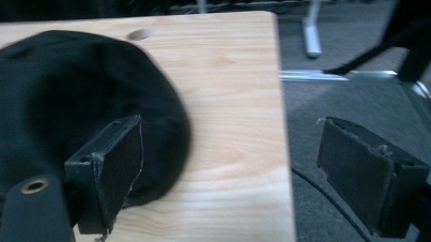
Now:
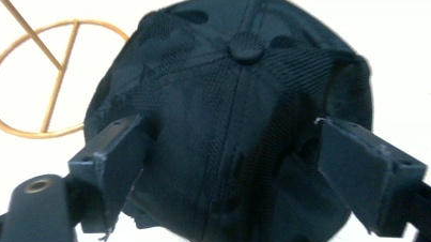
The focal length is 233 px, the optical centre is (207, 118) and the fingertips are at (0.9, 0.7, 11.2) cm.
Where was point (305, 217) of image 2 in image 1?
[88, 127]
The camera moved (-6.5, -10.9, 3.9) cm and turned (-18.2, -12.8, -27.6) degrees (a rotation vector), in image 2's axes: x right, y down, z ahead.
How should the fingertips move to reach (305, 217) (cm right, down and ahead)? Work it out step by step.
Match in image 1: (88, 127)
Lens distortion: small
Corrected for the turn = (88, 127) rotated by (18.2, 12.8, 27.6) degrees = (167, 12)
Disparity in y = 12 − 217 = -205 px
Pixels from centre = 12 − 118 = -106 px
Depth = (focal length × move down − pixels from centre × move ahead) ÷ disparity = (233 × (-10.9) − (-106) × 3.9) ÷ (-205) = (-2539.7 − (-413.4)) ÷ (-205) = -2126.3 ÷ (-205) = 10.4 cm
Right of the camera = (x − centre x) × depth ÷ focal length = (305 − 207) × 10.4 ÷ 233 = 4.4 cm
Down from the camera = (y − centre y) × depth ÷ focal length = (217 − 118) × 10.4 ÷ 233 = 4.4 cm
Offset = (right, down, depth) − fingertips = (4.4, 4.4, 10.4) − (0.9, 0.7, 11.2) = (3.5, 3.7, -0.8) cm
Would closing now pinch that exact spot? no
